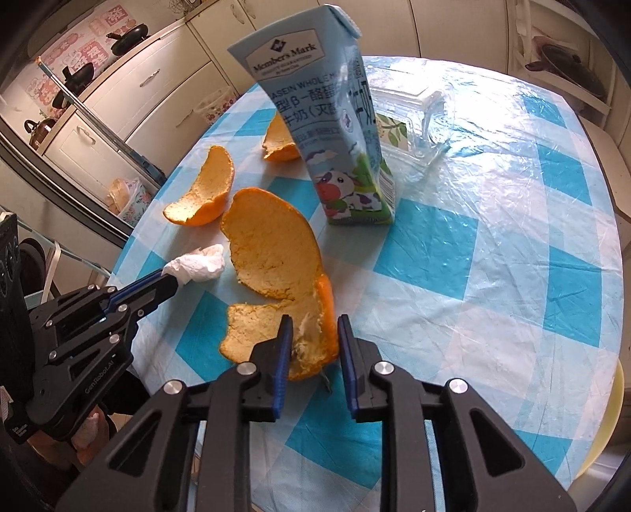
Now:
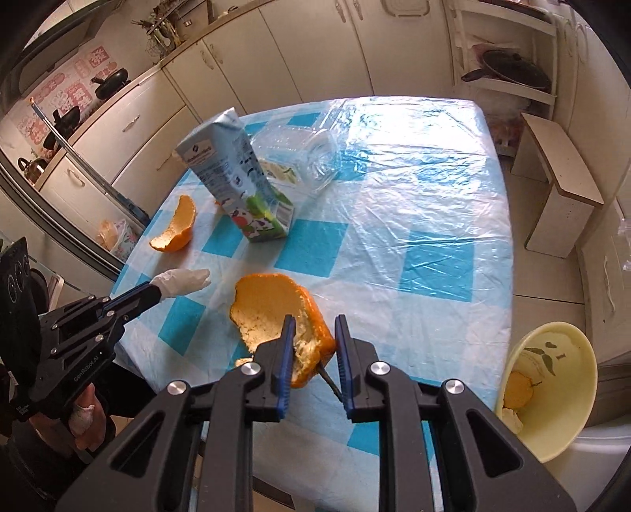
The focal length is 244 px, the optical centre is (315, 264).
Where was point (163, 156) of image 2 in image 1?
[183, 113]
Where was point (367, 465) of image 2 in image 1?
out of view
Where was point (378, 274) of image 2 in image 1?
[523, 302]
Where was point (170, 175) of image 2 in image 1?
[190, 132]
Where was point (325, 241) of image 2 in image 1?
[449, 240]
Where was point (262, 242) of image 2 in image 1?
[351, 226]
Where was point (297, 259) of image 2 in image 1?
[410, 263]
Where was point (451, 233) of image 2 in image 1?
[583, 257]
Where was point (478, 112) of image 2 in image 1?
[571, 111]
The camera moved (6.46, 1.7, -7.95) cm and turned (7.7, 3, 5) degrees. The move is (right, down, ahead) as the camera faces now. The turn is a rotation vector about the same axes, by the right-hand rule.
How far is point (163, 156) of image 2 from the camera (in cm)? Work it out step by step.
Match in image 1: (183, 113)
Lens distortion: too large to triangulate
Estimated depth ≈ 110.4 cm
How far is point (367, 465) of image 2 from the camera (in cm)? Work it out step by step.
Match in image 1: out of view, so can't triangulate
Estimated depth ≈ 10.8 cm
